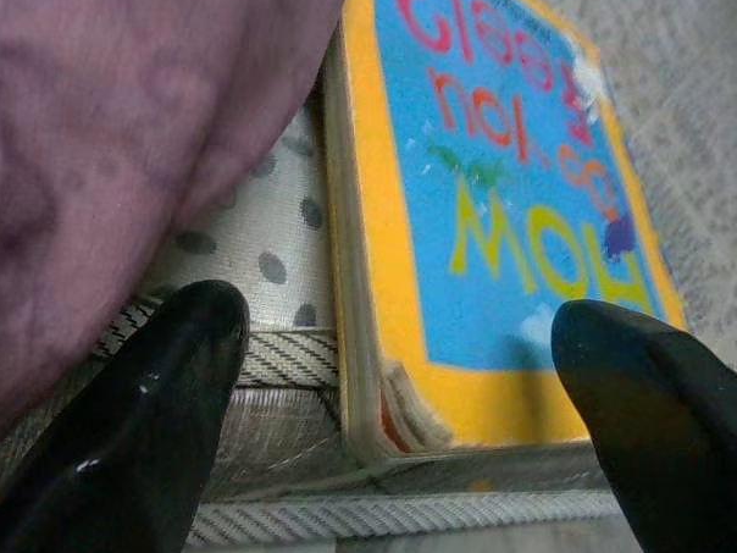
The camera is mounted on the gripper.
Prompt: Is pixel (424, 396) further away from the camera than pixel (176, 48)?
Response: Yep.

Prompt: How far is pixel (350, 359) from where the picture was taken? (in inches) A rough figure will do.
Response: 4

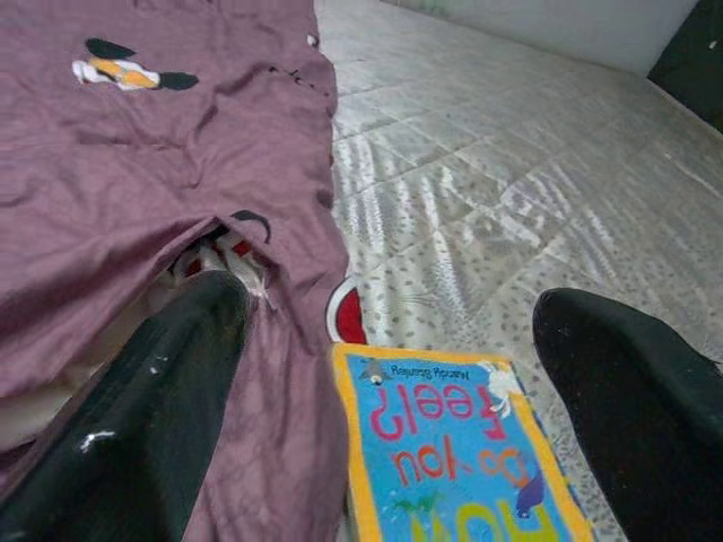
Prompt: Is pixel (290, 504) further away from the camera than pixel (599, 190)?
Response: Nope.

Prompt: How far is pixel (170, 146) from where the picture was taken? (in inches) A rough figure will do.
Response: 18

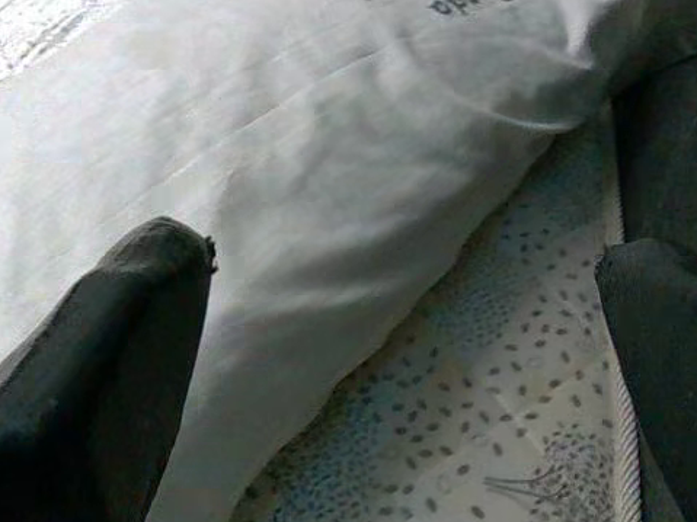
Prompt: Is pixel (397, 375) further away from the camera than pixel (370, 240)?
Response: Yep.

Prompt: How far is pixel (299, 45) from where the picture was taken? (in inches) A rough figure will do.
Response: 14

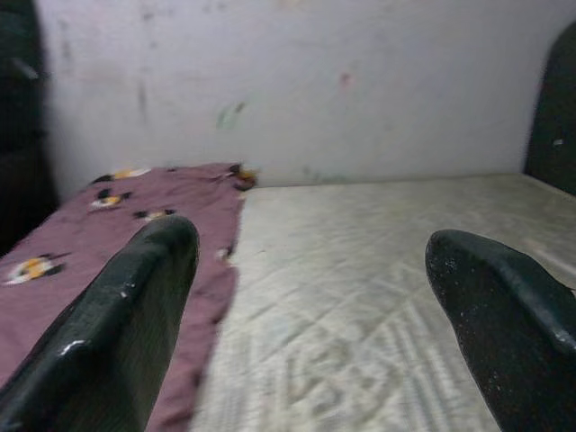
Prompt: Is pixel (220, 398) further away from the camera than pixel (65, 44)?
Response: Nope.

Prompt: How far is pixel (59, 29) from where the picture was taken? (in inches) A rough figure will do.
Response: 47

